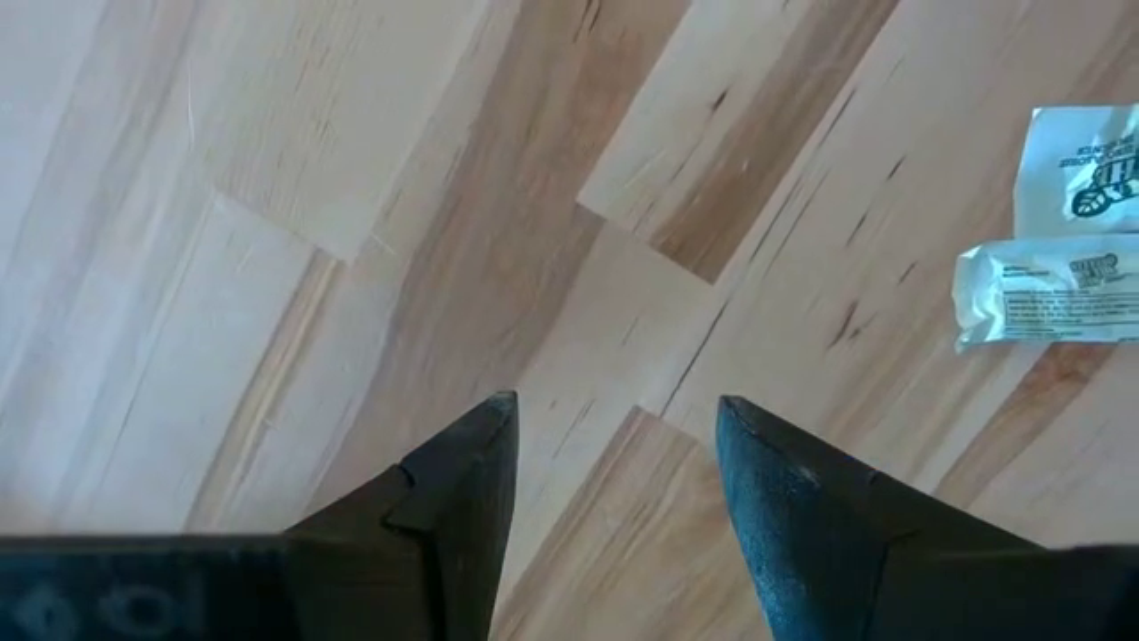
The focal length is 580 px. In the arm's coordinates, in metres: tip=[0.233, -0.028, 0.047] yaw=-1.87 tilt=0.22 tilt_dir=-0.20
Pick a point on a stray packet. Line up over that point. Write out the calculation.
Stray packet: pixel (1077, 178)
Where the gripper would land: (614, 366)
Error right in the image ~ 0.118 m
Error up in the image ~ 0.051 m
Image right, in the arm's axes = (cos(yaw), sin(yaw)) = (cos(-1.87), sin(-1.87)) = (-0.295, -0.956)
Image up, in the arm's axes = (-sin(yaw), cos(yaw)) = (0.956, -0.295)
Move = error right * image right + error up * image up = 0.118 * (-0.295, -0.956) + 0.051 * (0.956, -0.295) = (0.014, -0.128) m
New position = tip + move = (0.233, -0.028) + (0.014, -0.128) = (0.247, -0.156) m
Distance to move = sqrt(0.014**2 + (-0.128)**2) = 0.129 m
Lined up already (within 0.02 m)? 0.129 >= 0.02, so no
